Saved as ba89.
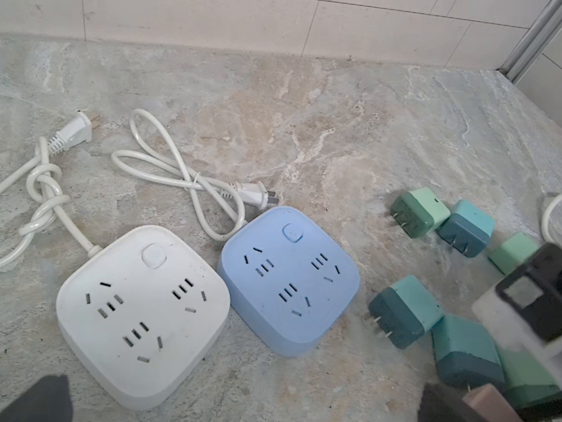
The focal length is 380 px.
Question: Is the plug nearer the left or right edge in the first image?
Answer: left

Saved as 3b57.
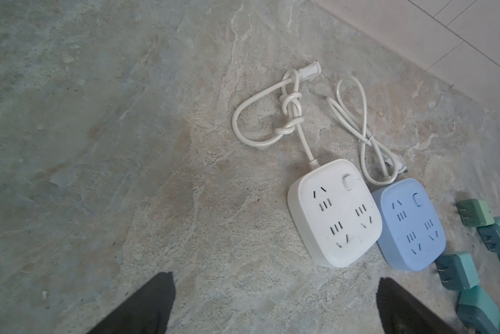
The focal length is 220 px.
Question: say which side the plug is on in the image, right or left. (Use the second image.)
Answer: right

